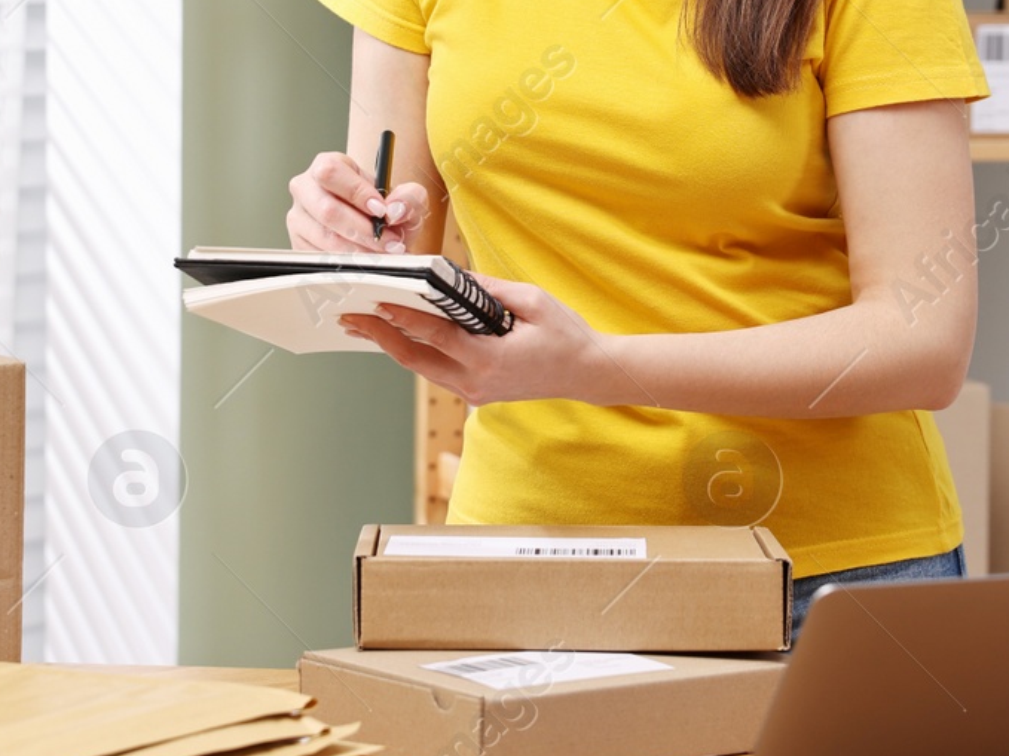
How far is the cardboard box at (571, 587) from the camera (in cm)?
121.8
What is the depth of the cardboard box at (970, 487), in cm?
243.8
